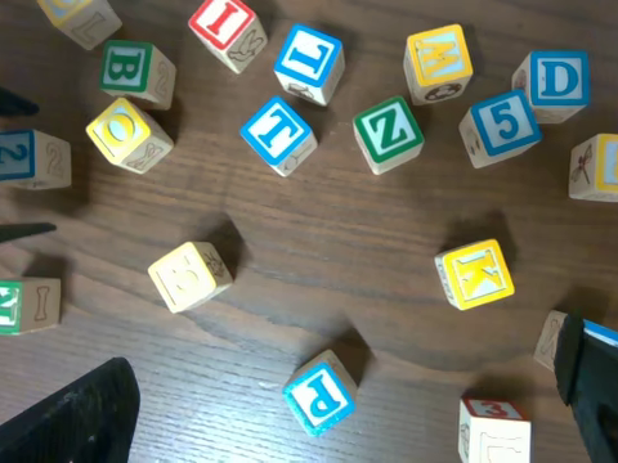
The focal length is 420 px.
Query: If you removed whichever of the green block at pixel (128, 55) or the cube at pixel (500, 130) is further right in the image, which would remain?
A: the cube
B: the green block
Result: B
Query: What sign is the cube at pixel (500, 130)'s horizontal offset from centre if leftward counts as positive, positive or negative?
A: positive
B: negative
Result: B
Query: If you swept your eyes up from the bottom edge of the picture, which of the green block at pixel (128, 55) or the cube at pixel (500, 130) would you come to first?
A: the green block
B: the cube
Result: B
